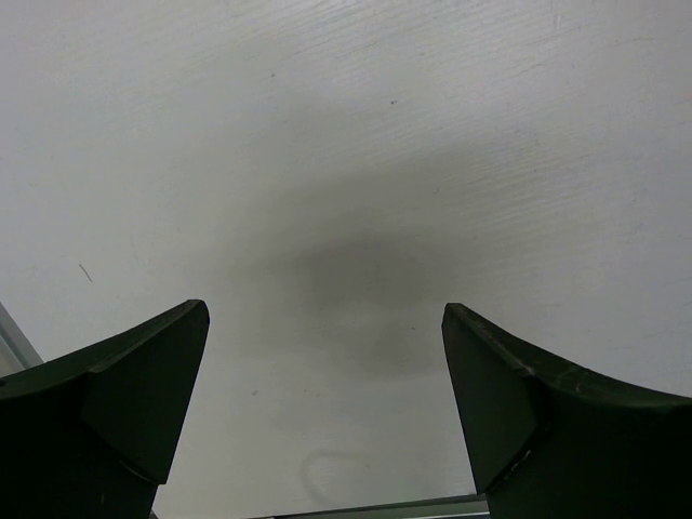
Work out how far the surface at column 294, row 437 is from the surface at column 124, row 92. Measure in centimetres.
The distance is about 25.8 centimetres.
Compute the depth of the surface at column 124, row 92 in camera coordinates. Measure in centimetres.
It's roughly 22.7 centimetres from the lens.
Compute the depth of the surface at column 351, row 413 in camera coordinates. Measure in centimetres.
Its depth is about 30.6 centimetres.
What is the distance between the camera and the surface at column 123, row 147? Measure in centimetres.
About 24.1 centimetres.
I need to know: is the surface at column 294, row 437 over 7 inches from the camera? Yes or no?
yes
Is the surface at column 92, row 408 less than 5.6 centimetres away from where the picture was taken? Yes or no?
no
